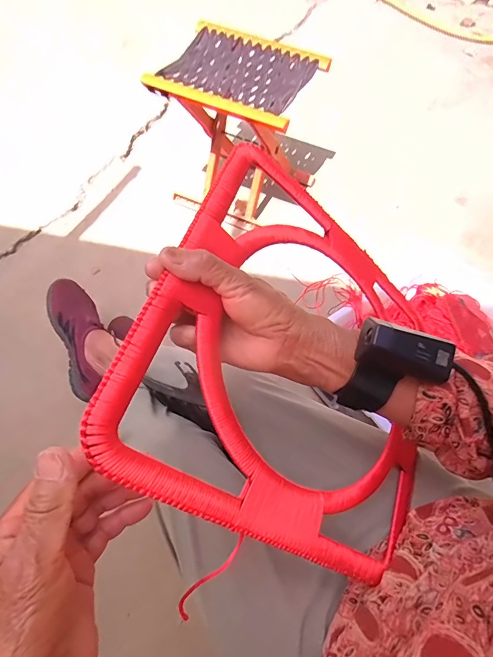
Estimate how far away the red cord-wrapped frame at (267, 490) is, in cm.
37.5
